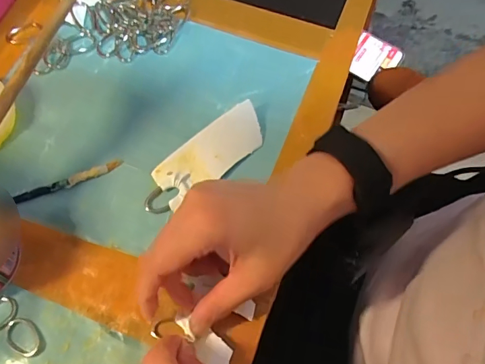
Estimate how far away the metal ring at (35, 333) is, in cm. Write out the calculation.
Edge pixels: (25, 318), (25, 357)
Physical size ≈ 2.6 cm
Size in the image = 357 − 318 = 39 px
Focal length ≈ 440 px
Distance = focal length × physical size / size in the image = 440 × 2.6 / 39 = 29.3 cm
